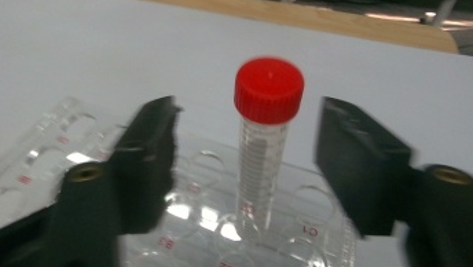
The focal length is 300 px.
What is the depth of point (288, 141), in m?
0.23
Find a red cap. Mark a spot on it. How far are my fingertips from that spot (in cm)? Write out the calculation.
Where the fingertips would meet: at (240, 126), depth ≈ 11.2 cm
Red cap: at (268, 79), depth ≈ 9.0 cm
Ahead = object depth - fingertip depth = 9.0 - 11.2 = -2.2 cm
Right of the fingertips ≈ 0.7 cm
Down from the fingertips ≈ -1.6 cm
Total distance = √(ahead² + right² + down²) = √((-2.2)² + 0.7² + (-1.6)²) = 2.8 cm
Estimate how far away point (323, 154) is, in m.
0.09
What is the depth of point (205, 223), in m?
0.18
